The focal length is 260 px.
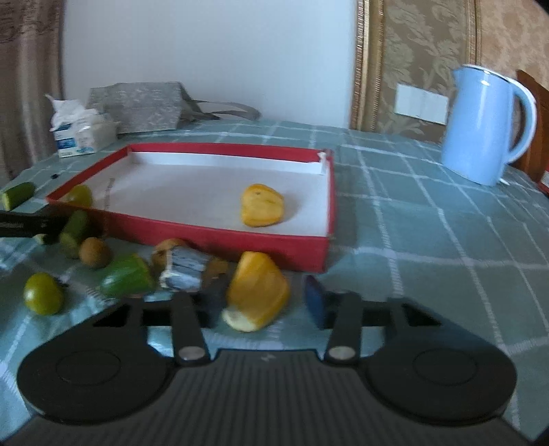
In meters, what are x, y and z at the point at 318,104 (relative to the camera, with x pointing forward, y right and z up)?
(0.729, 0.157, 0.354)

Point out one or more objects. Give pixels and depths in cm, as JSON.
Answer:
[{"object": "yellow wedge", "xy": [257, 292], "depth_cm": 13.0}, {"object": "green chunk", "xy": [129, 280], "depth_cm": 15.0}, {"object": "table", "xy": [429, 261], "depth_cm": 19.8}, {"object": "brown fruit", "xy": [95, 252], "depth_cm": 17.3}]

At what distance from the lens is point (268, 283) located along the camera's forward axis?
0.133m

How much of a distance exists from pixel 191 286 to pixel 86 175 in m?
0.271

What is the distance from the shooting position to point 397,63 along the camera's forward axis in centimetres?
53.9

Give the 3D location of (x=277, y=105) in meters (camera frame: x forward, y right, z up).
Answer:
(0.751, 0.029, 0.358)

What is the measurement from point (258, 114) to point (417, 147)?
1.325 feet

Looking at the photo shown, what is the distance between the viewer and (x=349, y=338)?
63 mm

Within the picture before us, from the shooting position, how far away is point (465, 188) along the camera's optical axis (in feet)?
1.112

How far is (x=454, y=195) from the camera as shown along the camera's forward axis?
314 millimetres

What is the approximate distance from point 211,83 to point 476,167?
0.778m

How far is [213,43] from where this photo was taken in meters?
0.669

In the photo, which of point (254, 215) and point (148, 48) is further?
point (148, 48)

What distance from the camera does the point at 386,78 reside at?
1.872 feet

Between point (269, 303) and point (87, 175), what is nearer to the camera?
point (269, 303)

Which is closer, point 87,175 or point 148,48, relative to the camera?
point 87,175

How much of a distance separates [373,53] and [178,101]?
0.514 metres

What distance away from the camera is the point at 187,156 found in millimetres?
356
